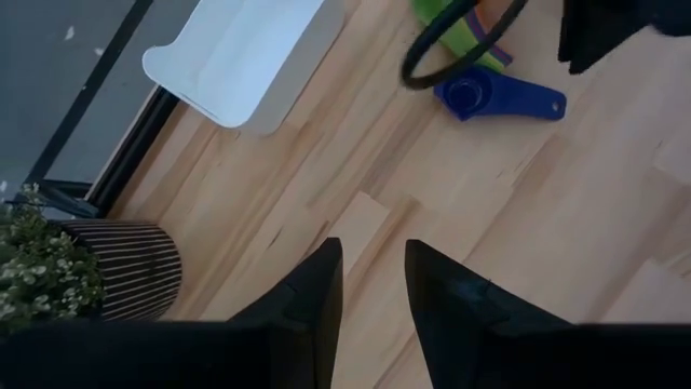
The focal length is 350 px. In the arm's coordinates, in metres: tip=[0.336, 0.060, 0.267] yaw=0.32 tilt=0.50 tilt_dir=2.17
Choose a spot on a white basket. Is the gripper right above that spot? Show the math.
White basket: pixel (239, 63)
Going straight down, the gripper lands at: (396, 247)
Offset right in the picture ≈ -0.183 m
Offset up in the picture ≈ 0.219 m
Picture right, in the arm's axes = (cos(yaw), sin(yaw)) = (cos(0.32), sin(0.32)) = (0.949, 0.315)
Picture up, in the arm's axes = (-sin(yaw), cos(yaw)) = (-0.315, 0.949)
Move = offset right × picture right + offset up × picture up = -0.183 × (0.949, 0.315) + 0.219 × (-0.315, 0.949) = (-0.243, 0.150) m
Target = tip + move = (0.336, 0.060) + (-0.243, 0.150) = (0.093, 0.210) m
Distance to move = √((-0.243)² + 0.150²) = 0.286 m
Lined up (within 0.02 m)? 0.286 ≥ 0.02, so no
